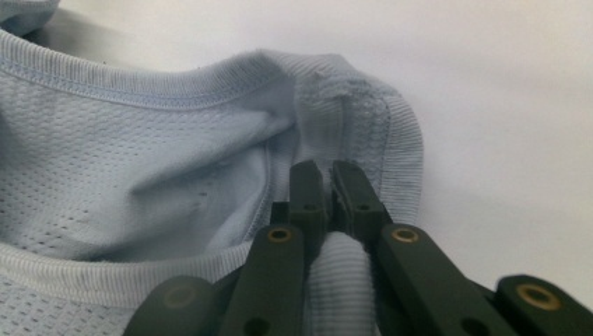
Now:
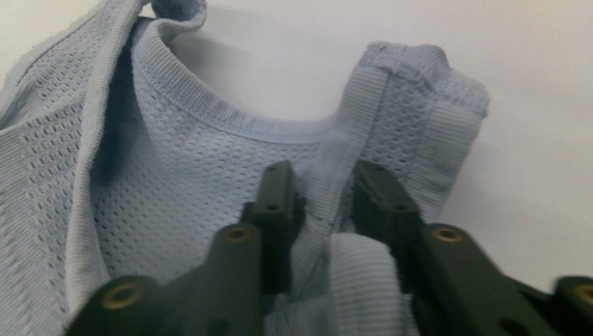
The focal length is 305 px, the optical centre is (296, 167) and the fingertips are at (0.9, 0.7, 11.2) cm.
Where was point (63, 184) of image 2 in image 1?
out of view
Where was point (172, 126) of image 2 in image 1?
[32, 103]
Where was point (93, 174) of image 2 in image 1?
out of view
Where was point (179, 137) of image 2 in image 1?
[43, 112]
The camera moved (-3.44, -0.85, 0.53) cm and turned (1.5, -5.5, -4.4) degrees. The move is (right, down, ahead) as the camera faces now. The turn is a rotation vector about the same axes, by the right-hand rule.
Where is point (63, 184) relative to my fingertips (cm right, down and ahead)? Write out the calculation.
Same point in image 1: out of view, so can't triangulate
Depth by eye ≈ 10.3 cm
Right of the camera = (x - centre x) × depth / focal length = (63 - 296) × 10.3 / 305 = -7.9 cm
Down from the camera = (y - centre y) × depth / focal length = (184 - 167) × 10.3 / 305 = 0.6 cm
From the fingertips = (right, down, depth) - fingertips = (-7.9, 0.6, 10.3) - (0.9, 0.7, 11.2) = (-8.8, -0.1, -0.9) cm
Would closing now pinch that exact spot? no
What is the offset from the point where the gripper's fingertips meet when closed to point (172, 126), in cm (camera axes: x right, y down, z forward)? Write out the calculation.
Same point in image 1: (32, 103)
Lens distortion: small
With the camera's turn undone = (32, 103) rotated by (-1.5, 5.5, 4.4) degrees = (85, 98)
Disparity in x = 85 - 172 = -87 px
Pixels from centre = 85 - 296 = -211 px
Depth = (focal length × move right - pixels from centre × move ahead) / disparity = (305 × (-3.44) - (-211) × 0.53) / (-87) = (-1049.2 - (-111.83)) / (-87) = -937.37 / (-87) = 10.8 cm
Right of the camera = (x - centre x) × depth / focal length = (172 - 296) × 10.8 / 305 = -4.4 cm
Down from the camera = (y - centre y) × depth / focal length = (126 - 167) × 10.8 / 305 = -1.5 cm
From the fingertips = (right, down, depth) - fingertips = (-4.4, -1.5, 10.8) - (0.9, 0.7, 11.2) = (-5.3, -2.2, -0.4) cm
Would closing now pinch that exact spot? no
